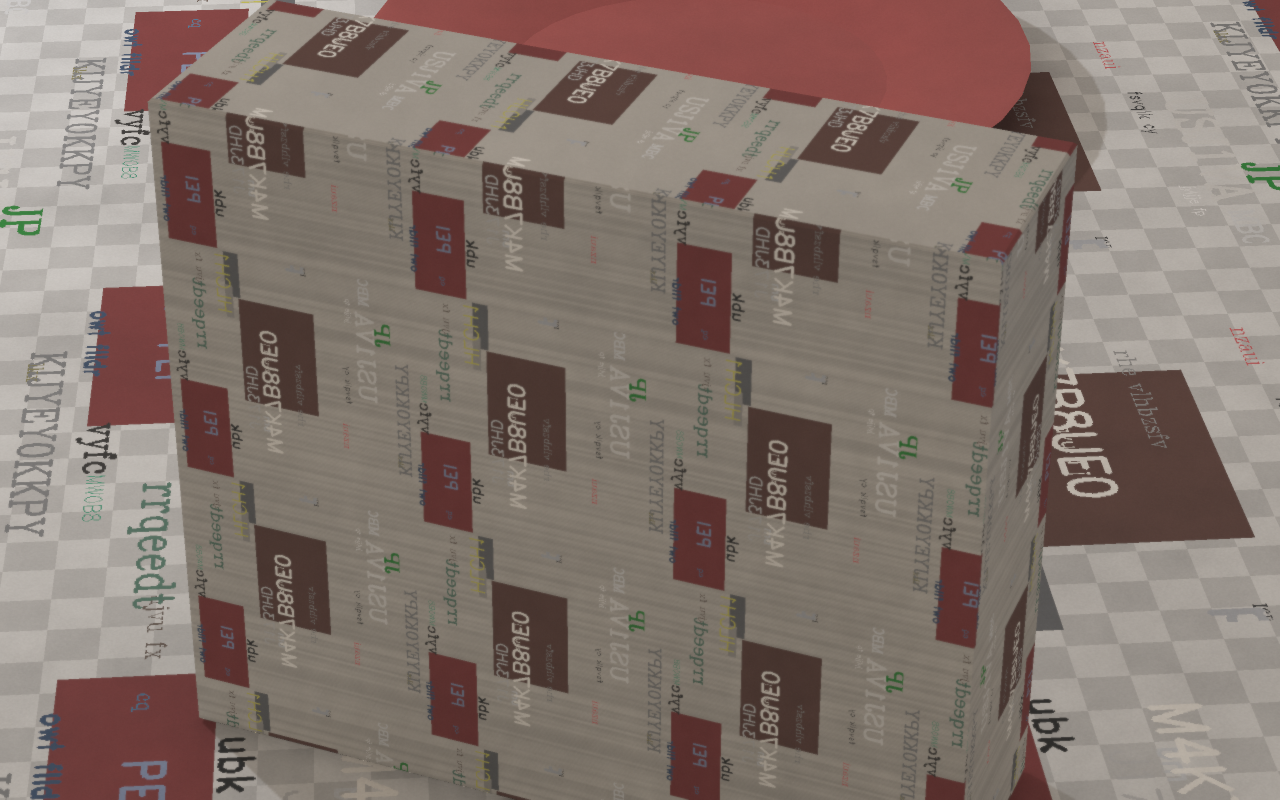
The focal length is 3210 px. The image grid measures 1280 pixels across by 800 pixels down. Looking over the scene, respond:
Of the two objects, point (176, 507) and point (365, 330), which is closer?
point (365, 330)

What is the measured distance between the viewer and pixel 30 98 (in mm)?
1150

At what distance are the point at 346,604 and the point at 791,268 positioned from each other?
0.543ft

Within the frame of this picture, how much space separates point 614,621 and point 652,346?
3.12 inches

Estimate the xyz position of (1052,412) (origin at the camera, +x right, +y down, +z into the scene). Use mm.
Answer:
(98, 3, 763)

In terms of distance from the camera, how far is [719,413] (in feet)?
2.385

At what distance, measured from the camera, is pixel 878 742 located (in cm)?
75.7

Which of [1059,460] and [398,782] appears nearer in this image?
[398,782]

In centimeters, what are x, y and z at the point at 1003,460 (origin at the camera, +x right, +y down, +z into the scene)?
(8.2, 1.4, 72.2)

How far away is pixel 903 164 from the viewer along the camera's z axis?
0.718 m

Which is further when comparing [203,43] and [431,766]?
[203,43]

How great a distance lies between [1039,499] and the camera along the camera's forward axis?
770 mm

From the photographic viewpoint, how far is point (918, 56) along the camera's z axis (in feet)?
3.821

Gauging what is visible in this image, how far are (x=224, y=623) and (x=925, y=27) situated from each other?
1.515ft

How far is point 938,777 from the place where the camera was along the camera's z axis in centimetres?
75.5

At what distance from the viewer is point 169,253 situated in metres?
0.765

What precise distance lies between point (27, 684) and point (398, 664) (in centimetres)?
11.4
